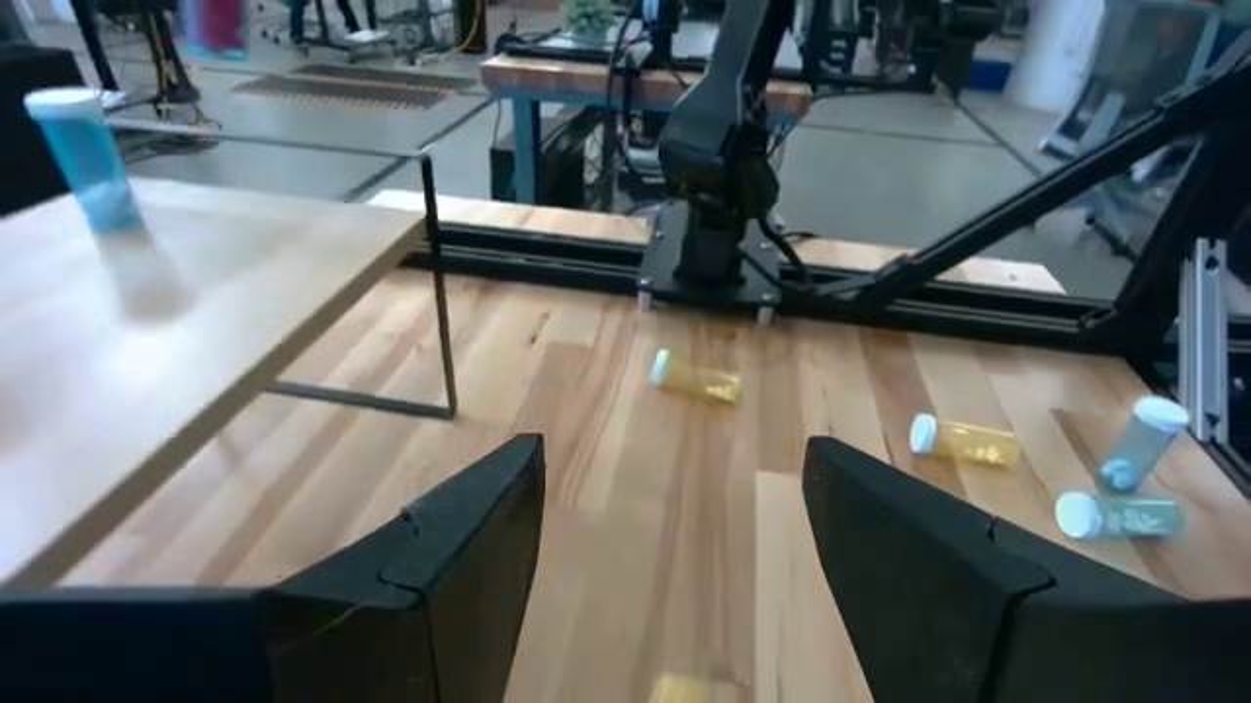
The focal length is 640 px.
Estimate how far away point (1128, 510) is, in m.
0.363
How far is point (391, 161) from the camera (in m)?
3.071
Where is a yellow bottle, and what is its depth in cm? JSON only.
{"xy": [941, 438], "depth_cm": 42.0}
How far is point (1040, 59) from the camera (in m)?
4.338
